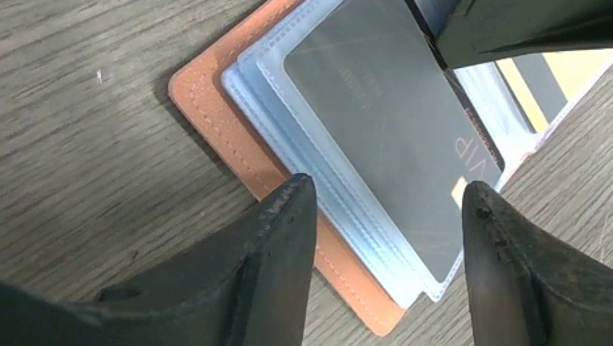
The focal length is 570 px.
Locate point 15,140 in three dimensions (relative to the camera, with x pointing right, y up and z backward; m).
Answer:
(-0.061, 0.007, -0.131)

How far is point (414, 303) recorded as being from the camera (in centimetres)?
19.2

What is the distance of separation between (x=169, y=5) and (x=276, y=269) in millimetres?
74

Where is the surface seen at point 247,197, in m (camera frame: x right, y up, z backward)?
(-0.015, -0.006, -0.158)

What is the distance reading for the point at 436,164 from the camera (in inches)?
7.05

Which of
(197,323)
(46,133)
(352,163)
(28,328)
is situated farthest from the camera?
(352,163)

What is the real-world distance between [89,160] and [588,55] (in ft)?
0.572

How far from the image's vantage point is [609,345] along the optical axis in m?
0.046

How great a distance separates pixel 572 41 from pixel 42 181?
0.445ft

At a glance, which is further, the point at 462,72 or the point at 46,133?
the point at 462,72

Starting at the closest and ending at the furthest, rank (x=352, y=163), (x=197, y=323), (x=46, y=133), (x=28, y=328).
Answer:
(x=28, y=328), (x=197, y=323), (x=46, y=133), (x=352, y=163)

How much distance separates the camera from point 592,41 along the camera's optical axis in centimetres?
14.1

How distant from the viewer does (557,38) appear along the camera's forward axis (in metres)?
0.148

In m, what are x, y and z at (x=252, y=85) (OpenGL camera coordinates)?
(-0.013, 0.023, -0.149)

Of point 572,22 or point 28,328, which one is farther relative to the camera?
point 572,22

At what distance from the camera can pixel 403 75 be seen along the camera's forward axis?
0.550 ft

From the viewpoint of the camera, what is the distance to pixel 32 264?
0.137 meters

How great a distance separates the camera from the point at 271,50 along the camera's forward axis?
0.148 metres

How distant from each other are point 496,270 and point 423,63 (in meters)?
0.093

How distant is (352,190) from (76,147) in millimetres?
72

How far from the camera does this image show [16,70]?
0.423 ft

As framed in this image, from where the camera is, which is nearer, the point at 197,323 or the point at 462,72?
the point at 197,323

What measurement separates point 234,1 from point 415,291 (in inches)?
4.15
